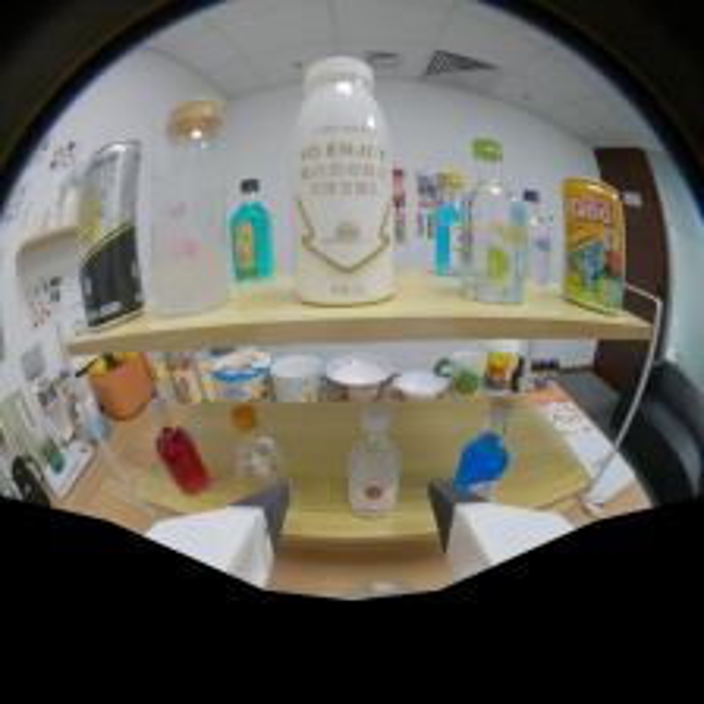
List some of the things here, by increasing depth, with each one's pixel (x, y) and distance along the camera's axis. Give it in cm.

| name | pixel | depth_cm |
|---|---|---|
| white yogurt bottle | [341, 146] | 9.4 |
| glass bottle green cap | [482, 146] | 10.4 |
| clear bottle | [491, 215] | 11.2 |
| clear bottle | [190, 246] | 11.8 |
| clear bottle | [375, 466] | 17.2 |
| blue liquid bottle | [482, 463] | 17.3 |
| clear bottle | [259, 463] | 17.7 |
| red liquid bottle | [177, 451] | 18.6 |
| clear bottle | [539, 234] | 19.4 |
| clear bottle | [447, 218] | 20.3 |
| teal green bottle | [249, 227] | 20.9 |
| white cup | [293, 378] | 56.3 |
| white bowl | [359, 375] | 60.8 |
| white bowl | [413, 385] | 63.0 |

